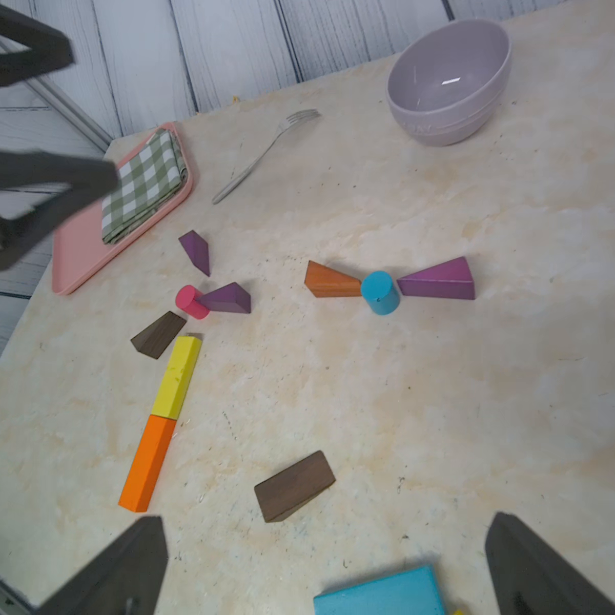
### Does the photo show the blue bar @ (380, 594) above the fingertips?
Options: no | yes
no

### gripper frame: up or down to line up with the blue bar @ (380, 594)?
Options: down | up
down

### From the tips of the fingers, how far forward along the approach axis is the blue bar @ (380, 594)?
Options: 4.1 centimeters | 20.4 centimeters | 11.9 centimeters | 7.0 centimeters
7.0 centimeters

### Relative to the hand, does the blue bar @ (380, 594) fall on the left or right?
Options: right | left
right

